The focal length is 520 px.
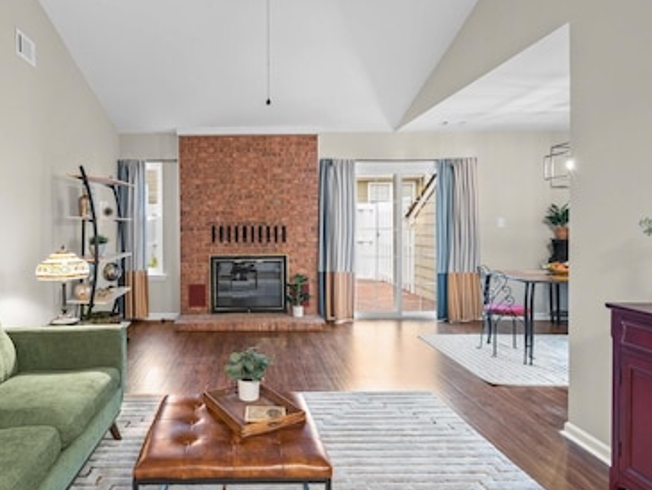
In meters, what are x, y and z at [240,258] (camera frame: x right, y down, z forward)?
(-1.20, 0.18, 6.93)

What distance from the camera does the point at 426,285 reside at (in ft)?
26.1

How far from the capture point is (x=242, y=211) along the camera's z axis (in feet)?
22.7

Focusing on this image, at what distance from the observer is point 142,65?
5.24m

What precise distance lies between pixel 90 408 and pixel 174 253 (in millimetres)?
4745

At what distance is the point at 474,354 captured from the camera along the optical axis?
5413 mm

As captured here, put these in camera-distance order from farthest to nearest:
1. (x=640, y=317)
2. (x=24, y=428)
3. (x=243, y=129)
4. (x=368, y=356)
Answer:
(x=243, y=129) > (x=368, y=356) > (x=640, y=317) > (x=24, y=428)

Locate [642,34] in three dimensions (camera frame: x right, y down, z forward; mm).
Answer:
(1534, -1045, 2913)

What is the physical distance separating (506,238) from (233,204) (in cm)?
376

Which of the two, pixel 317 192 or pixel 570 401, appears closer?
pixel 570 401

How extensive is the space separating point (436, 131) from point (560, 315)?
9.58 ft

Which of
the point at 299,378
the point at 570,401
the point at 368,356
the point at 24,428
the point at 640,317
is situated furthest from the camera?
the point at 368,356

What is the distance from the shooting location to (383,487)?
261 cm

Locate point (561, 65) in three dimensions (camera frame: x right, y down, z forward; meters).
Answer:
(1.75, -1.37, 4.37)

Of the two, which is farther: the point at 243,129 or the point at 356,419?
the point at 243,129

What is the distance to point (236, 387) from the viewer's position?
2514 mm

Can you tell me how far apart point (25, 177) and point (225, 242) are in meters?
3.32

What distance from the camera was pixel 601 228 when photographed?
3223 millimetres

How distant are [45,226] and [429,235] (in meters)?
5.30

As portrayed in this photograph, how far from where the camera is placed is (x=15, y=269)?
11.6 ft

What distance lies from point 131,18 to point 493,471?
178 inches

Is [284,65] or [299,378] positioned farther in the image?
[284,65]

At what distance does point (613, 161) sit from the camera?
123 inches
